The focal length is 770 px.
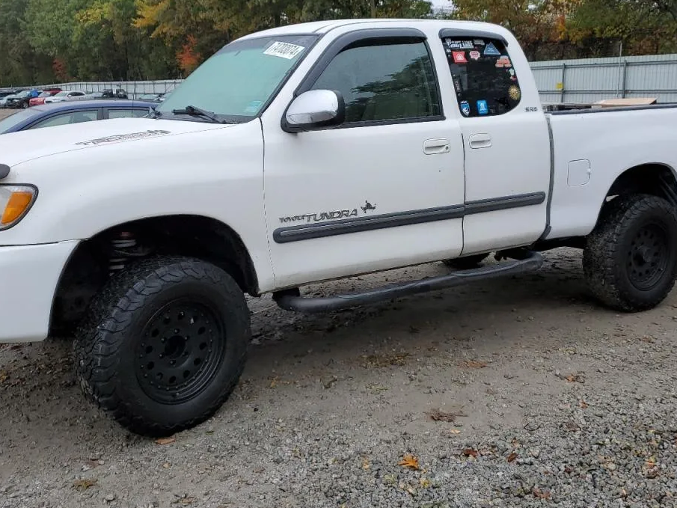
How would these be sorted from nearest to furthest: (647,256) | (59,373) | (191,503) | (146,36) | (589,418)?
(191,503) < (589,418) < (59,373) < (647,256) < (146,36)

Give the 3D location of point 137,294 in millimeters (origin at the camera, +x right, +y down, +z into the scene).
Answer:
(-908, 181, 3487)

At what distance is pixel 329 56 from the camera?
410 centimetres

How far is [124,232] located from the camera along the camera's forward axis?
3714 mm

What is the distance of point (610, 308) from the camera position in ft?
18.0

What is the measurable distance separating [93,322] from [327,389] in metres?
1.36

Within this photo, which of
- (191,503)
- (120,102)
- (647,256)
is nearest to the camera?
(191,503)

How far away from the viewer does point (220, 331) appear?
3808 mm

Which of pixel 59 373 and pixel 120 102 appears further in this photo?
pixel 120 102

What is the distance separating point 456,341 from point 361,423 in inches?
54.2

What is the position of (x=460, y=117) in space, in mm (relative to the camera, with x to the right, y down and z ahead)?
(717, -801, 4468)

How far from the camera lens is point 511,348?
190 inches

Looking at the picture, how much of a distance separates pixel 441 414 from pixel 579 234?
1919mm

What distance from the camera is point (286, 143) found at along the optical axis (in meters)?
3.85

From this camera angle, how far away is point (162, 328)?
3.63 meters

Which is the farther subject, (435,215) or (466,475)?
(435,215)

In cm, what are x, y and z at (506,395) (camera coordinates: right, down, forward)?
(89, 75, 409)

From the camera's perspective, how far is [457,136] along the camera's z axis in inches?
173

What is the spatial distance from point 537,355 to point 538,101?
1613mm

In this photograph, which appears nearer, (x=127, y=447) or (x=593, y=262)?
(x=127, y=447)

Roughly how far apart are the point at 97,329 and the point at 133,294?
0.22m

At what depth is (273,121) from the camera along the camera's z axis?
385 centimetres

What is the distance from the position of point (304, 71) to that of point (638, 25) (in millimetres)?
29433
